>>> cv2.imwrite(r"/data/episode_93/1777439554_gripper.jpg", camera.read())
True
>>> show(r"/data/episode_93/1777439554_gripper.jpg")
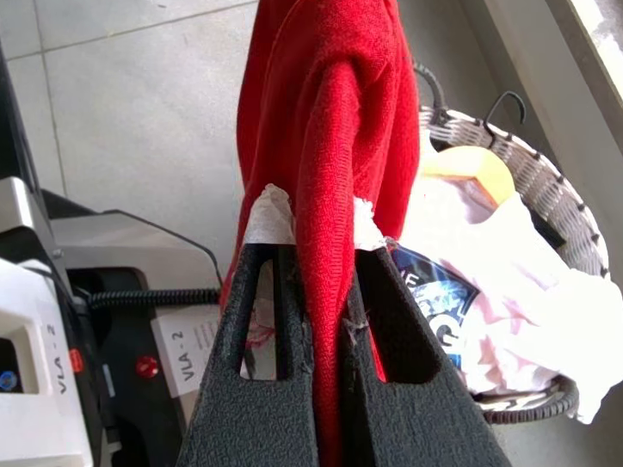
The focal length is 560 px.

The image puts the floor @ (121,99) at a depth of 106.9 cm.
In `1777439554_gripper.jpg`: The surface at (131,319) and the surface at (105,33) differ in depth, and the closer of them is the surface at (131,319).
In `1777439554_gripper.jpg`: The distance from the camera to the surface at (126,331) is 69.9 cm.
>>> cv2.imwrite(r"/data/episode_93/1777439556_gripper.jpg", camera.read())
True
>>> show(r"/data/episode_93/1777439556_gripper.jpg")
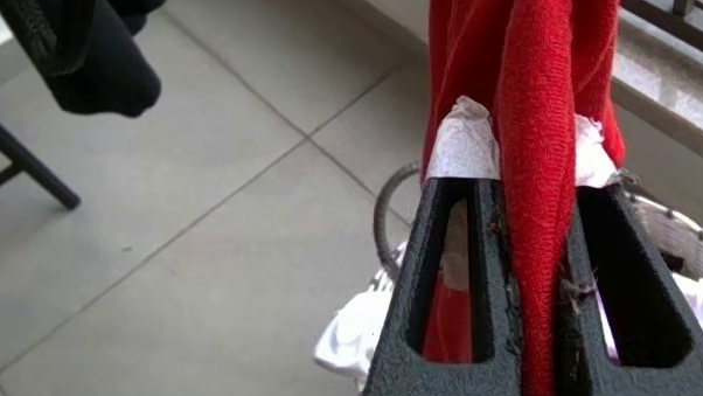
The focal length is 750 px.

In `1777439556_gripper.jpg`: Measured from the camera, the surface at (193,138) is 142.4 cm away.
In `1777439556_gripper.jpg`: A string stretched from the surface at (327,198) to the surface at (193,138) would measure 30.8 cm.
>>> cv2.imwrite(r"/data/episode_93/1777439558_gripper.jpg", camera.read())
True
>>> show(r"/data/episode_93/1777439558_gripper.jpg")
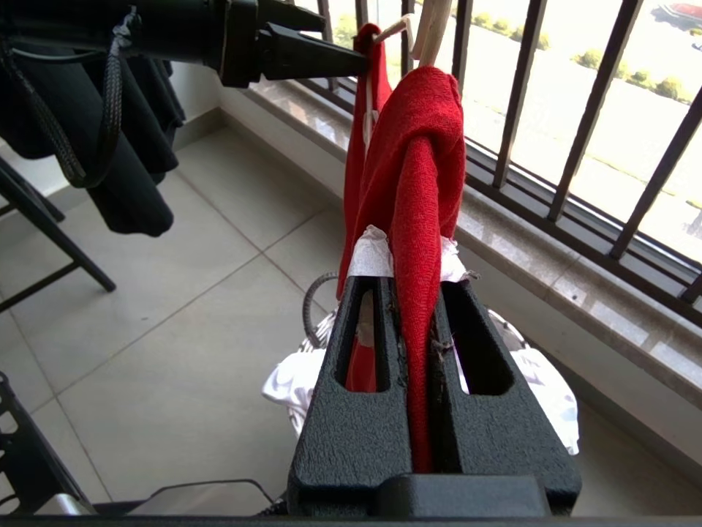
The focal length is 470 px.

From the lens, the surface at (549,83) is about 77.5 cm away.
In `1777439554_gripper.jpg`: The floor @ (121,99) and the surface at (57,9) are 26.8 cm apart.
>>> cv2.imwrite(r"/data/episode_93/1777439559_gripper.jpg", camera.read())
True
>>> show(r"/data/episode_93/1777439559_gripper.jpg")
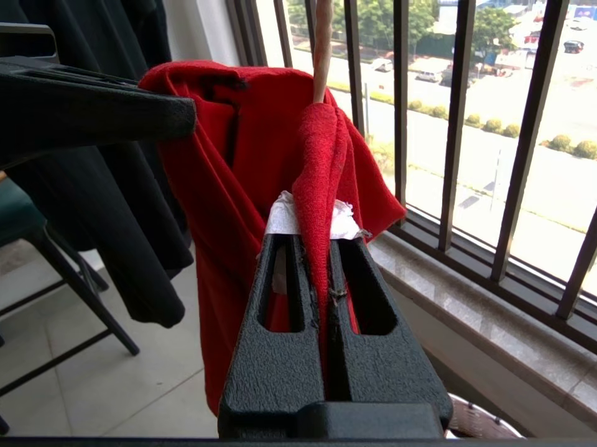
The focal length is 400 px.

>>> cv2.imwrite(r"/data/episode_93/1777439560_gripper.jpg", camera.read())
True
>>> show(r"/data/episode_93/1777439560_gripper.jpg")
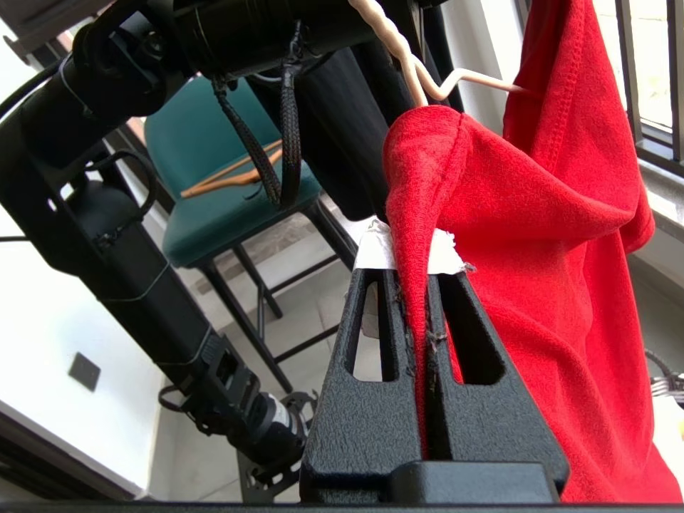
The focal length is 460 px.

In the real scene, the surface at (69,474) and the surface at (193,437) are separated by 41.3 cm, point to point.
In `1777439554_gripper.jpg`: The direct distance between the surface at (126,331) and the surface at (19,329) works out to 26.2 cm.
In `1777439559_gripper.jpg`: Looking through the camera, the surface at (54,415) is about 111.3 cm away.
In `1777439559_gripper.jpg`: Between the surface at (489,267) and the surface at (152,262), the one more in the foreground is the surface at (152,262).
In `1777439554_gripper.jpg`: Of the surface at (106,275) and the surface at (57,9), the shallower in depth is the surface at (106,275).
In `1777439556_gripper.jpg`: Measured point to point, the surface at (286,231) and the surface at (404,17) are 43.9 cm apart.
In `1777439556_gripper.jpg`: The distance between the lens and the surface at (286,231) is 125.5 cm.
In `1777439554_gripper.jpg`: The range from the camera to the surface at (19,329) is 44.1 cm.
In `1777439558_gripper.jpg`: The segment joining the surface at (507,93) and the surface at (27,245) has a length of 142.1 cm.
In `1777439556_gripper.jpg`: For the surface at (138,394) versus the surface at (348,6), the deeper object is the surface at (348,6).
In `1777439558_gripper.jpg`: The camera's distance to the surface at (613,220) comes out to 84.0 cm.
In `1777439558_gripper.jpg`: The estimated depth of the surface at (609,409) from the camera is 93.0 cm.
